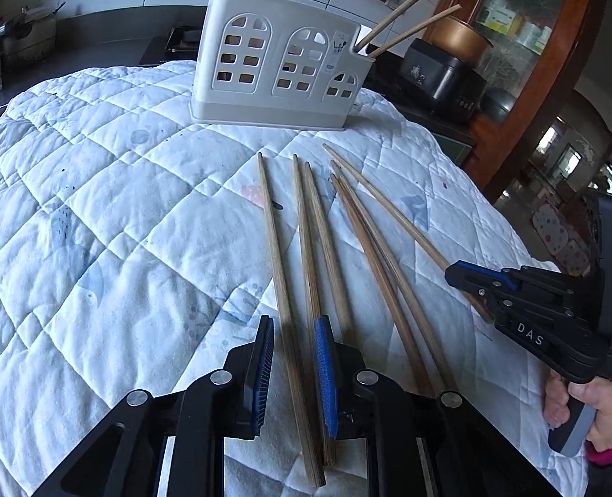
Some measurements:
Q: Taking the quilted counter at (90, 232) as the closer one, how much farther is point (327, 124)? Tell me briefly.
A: Depth difference is 18.5 cm.
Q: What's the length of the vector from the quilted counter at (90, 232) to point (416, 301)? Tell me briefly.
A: My estimate is 21.7 cm.
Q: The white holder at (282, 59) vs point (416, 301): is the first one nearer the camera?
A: No
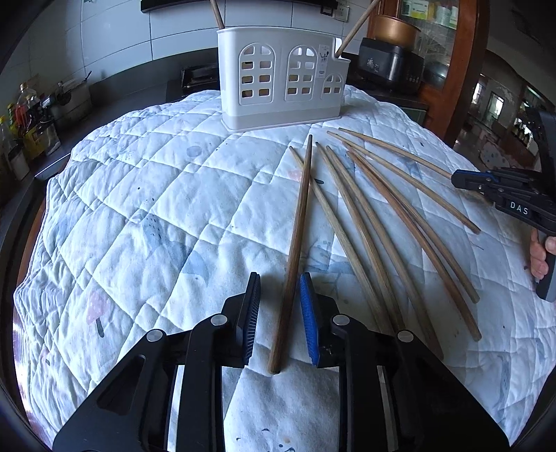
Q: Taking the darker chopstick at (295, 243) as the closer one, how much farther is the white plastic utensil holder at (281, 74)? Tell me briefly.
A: Depth difference is 7.7 cm.
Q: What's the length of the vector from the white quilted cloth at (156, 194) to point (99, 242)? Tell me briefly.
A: My estimate is 7.3 cm.
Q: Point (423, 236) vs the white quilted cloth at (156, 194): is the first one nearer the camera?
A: Yes
